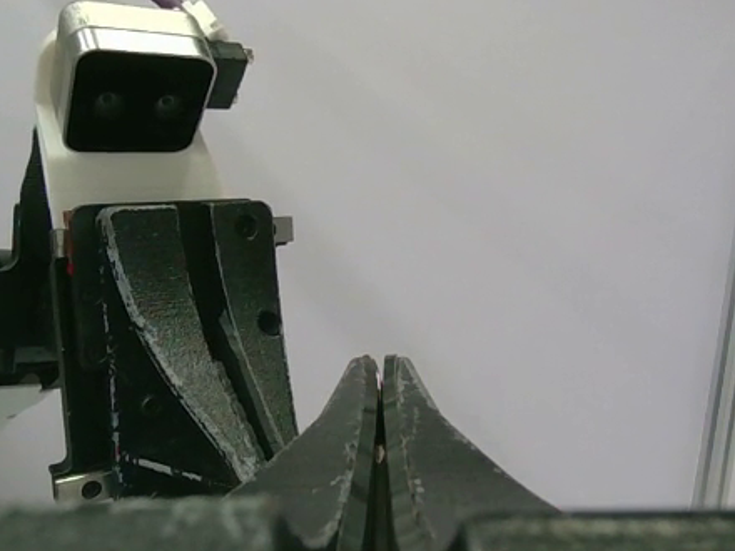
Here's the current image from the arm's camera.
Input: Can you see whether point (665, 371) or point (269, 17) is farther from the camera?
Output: point (665, 371)
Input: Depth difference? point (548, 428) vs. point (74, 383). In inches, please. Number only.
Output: 22.9
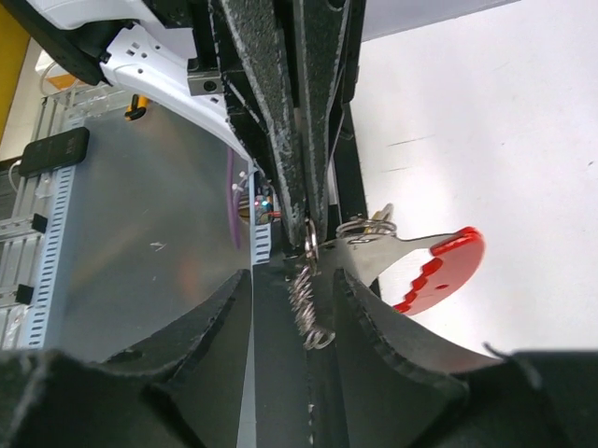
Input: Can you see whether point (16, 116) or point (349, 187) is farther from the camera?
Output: point (16, 116)
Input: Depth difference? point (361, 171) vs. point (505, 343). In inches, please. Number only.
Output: 5.2
